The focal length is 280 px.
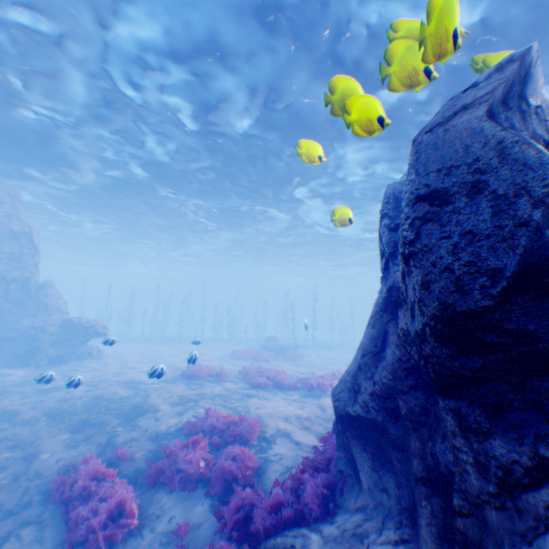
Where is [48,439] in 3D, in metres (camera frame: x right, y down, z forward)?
(-7.05, 5.15, 8.59)

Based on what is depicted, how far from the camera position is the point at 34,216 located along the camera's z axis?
89.7ft

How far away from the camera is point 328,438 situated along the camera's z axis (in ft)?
21.1

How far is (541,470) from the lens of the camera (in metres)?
2.09

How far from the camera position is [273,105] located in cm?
1218

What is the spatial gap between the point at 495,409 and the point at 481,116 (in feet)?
9.18

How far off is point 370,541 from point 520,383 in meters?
3.04

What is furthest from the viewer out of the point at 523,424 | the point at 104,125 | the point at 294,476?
the point at 104,125

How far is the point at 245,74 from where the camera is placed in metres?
10.7

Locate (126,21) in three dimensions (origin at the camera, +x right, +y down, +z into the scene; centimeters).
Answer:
(-477, -816, 888)

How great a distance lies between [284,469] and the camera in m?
6.70

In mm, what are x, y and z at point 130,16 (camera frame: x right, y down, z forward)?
(-4565, -8179, 8747)

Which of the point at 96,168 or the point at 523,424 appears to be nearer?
the point at 523,424

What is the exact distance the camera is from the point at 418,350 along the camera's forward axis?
3.05 m

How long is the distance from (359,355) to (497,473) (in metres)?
3.33

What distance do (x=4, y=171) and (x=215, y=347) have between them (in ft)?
77.7

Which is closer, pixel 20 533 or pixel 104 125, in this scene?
pixel 20 533

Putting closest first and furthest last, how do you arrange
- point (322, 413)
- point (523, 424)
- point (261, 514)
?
point (523, 424) → point (261, 514) → point (322, 413)

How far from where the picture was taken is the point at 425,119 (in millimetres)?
12687

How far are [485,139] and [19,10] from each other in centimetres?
1367

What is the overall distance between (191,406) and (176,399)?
114cm

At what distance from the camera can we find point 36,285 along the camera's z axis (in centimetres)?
2100

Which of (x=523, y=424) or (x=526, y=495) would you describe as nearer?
(x=526, y=495)
